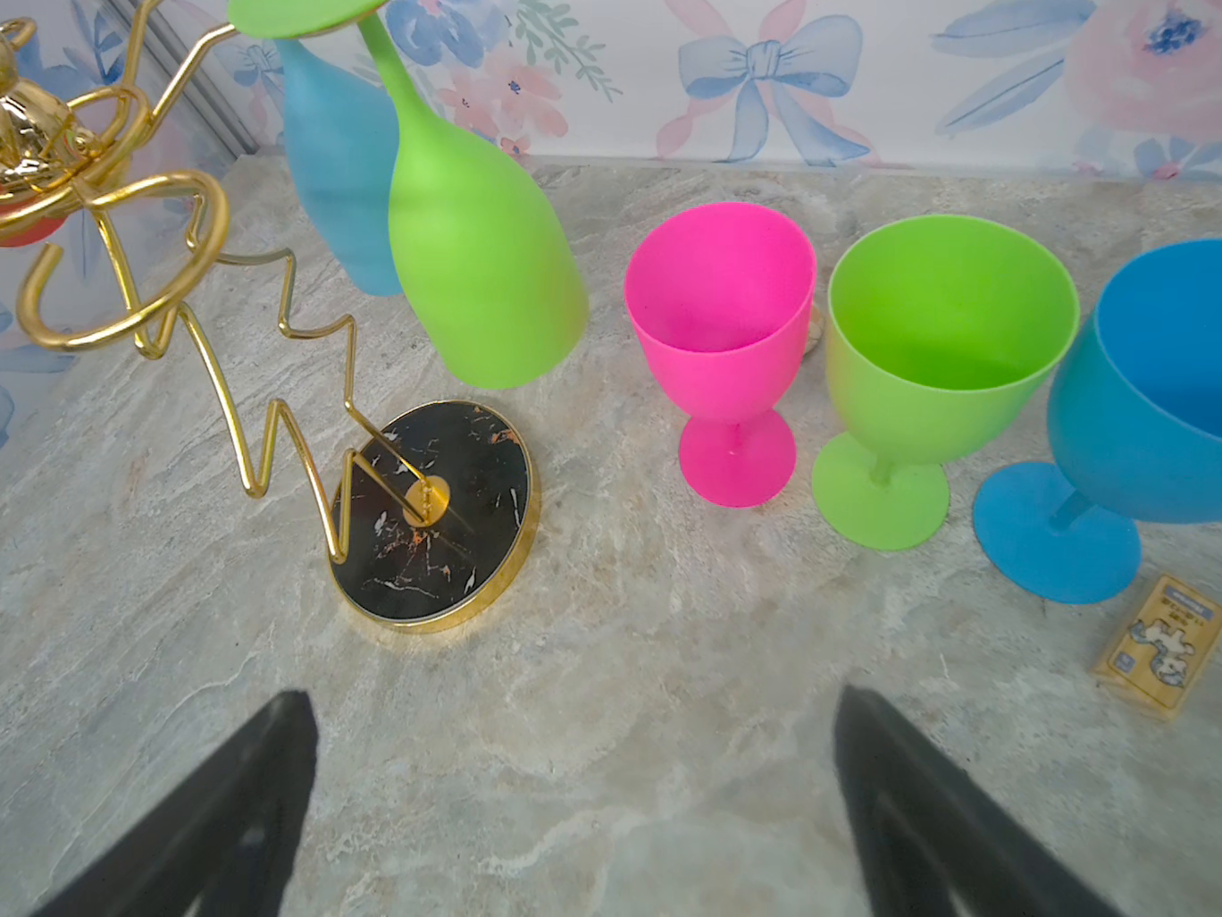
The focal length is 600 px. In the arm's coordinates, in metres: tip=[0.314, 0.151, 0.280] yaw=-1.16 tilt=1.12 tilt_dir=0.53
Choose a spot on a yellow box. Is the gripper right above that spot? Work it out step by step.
Yellow box: at (1164, 660)
Going straight down, the gripper lands at: (695, 811)
Error right in the image ≈ 0.222 m
Error up in the image ≈ 0.048 m
Image right, in the arm's axes = (cos(yaw), sin(yaw)) = (cos(-1.16), sin(-1.16)) = (0.399, -0.917)
Image up, in the arm's axes = (-sin(yaw), cos(yaw)) = (0.917, 0.399)
Move = error right × image right + error up × image up = 0.222 × (0.399, -0.917) + 0.048 × (0.917, 0.399) = (0.133, -0.184) m
New position = tip + move = (0.314, 0.151) + (0.133, -0.184) = (0.447, -0.033) m
Distance to move = √(0.133² + (-0.184)²) = 0.227 m
Lined up (within 0.02 m)? 0.227 ≥ 0.02, so no
